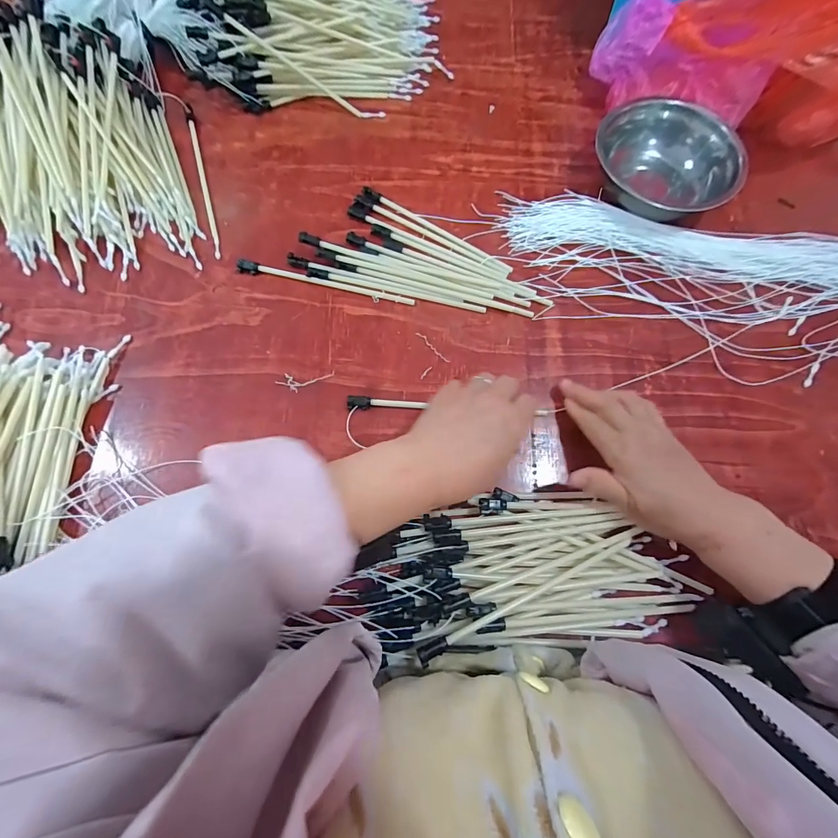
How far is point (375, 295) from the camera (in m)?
0.421
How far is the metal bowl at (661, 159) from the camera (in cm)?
44.8
